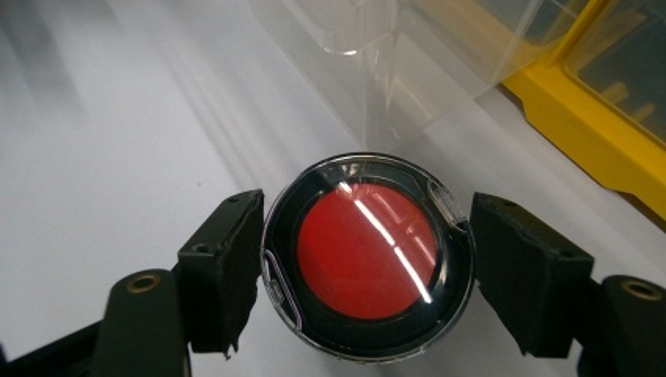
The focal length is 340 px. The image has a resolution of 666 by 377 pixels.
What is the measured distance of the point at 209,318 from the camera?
0.065 m

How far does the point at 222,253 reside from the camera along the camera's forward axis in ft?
0.216

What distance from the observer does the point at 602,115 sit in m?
0.151

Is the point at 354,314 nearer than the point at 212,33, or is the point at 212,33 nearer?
the point at 354,314

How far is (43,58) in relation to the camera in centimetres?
21.4

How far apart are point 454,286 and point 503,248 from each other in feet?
0.047

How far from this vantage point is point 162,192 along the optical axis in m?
0.172

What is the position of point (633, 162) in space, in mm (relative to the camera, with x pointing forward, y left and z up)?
(143, -127, 11)

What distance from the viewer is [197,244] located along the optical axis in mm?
67

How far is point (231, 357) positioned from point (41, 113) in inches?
7.05

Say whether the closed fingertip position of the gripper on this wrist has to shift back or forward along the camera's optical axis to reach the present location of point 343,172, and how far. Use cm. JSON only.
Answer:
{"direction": "back", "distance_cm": 1.8}

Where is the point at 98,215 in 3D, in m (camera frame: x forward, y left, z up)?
(0.169, 0.117, -0.014)

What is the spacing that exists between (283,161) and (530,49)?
0.418ft

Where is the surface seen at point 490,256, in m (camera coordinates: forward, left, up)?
(0.084, -0.039, -0.017)

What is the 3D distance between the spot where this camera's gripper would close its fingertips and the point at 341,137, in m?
0.076

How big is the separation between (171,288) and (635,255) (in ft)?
0.611

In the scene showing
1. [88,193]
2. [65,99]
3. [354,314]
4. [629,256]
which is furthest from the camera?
[65,99]

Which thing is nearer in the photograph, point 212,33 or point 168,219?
point 168,219

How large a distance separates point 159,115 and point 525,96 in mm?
196

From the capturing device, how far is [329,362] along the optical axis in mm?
138

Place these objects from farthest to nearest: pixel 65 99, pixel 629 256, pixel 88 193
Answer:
pixel 65 99 > pixel 88 193 > pixel 629 256

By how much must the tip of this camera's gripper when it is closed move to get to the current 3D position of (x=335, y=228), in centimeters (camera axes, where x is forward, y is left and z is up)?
(-2.4, 0.8, -0.4)

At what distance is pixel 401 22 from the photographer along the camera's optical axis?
213mm

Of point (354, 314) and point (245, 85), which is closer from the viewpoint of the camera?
point (354, 314)

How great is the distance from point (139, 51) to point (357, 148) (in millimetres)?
154

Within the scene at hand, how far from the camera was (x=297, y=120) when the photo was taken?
18.6 centimetres

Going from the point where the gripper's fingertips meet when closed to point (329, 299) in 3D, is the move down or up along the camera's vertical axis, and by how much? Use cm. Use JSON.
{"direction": "down", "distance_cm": 2.0}
